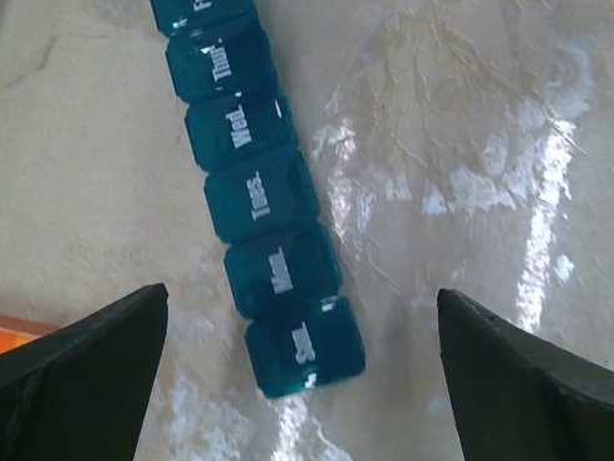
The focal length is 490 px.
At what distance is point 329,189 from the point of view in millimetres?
200

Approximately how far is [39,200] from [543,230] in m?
0.215

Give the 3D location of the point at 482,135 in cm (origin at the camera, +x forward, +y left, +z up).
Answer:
(19.0, -7.0, 3.8)

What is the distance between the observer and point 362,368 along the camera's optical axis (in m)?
0.169

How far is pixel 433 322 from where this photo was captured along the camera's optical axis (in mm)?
187

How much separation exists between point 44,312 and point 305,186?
13.2cm

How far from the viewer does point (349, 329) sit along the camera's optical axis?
0.170 m

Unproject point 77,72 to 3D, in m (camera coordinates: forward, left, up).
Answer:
(0.228, 0.106, 0.073)

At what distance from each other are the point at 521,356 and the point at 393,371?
0.327ft

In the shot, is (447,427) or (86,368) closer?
(86,368)

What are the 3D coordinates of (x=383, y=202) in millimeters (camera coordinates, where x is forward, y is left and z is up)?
(195, -31, 11)

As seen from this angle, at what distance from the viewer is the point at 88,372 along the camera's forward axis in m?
0.102

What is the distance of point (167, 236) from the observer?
21.1cm

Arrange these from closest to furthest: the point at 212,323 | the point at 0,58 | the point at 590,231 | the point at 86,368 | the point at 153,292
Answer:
the point at 86,368 → the point at 153,292 → the point at 590,231 → the point at 212,323 → the point at 0,58

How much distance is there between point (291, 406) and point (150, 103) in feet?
0.469

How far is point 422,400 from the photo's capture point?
0.185m

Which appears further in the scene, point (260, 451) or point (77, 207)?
point (77, 207)

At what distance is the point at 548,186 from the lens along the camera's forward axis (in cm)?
18.3

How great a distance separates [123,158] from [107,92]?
0.033m

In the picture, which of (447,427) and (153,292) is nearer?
(153,292)

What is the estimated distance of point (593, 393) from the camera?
0.243 feet

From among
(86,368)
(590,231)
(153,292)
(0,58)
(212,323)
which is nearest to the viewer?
(86,368)

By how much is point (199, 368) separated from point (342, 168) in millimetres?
100
